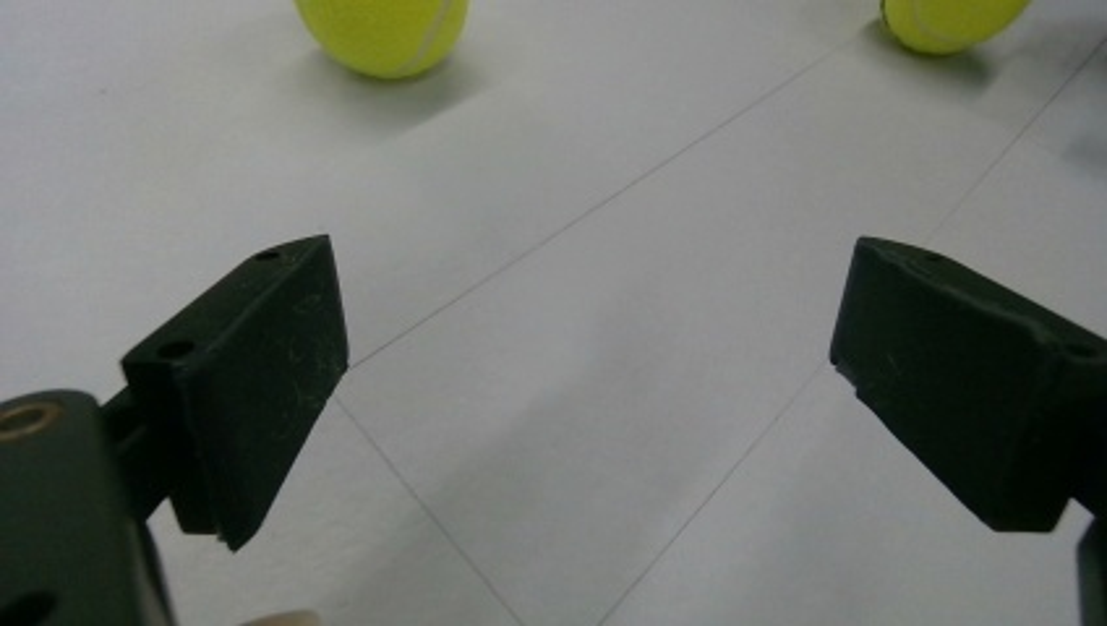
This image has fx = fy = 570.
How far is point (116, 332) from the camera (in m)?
0.159
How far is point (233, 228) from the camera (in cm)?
18.4
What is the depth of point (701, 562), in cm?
14.0
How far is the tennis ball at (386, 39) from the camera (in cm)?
21.0
